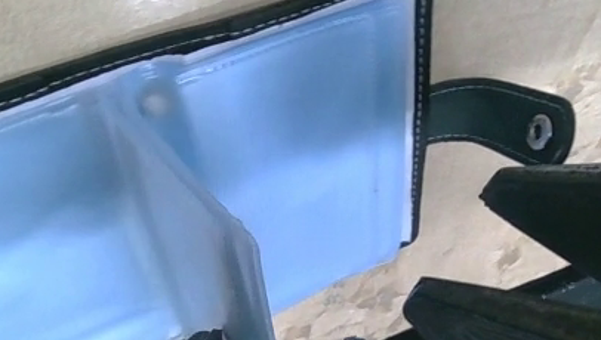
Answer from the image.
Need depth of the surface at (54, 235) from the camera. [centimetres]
Roughly 15.6 cm from the viewpoint.
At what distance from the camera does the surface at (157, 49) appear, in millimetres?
148 mm or so.
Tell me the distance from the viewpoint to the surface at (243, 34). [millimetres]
The camera is 153 mm from the surface at (243, 34).
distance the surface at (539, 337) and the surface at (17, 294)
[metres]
Straight line: 0.125 m.
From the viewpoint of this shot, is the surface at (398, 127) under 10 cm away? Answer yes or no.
no
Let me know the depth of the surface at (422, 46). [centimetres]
The depth is 18.1 cm.
